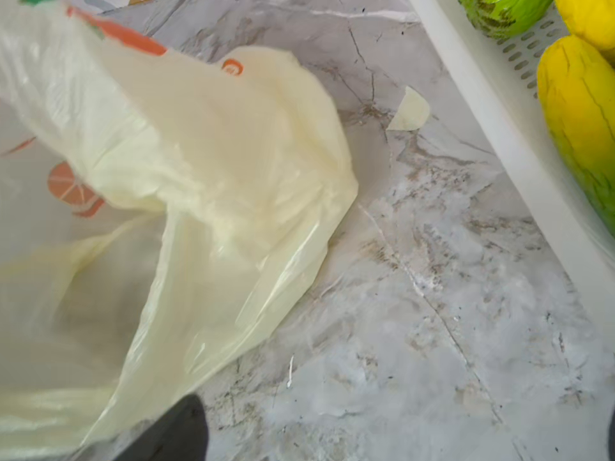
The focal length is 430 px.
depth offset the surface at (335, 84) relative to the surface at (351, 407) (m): 0.10
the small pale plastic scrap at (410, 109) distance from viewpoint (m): 0.33
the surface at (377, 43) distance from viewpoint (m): 0.37
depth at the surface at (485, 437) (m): 0.23
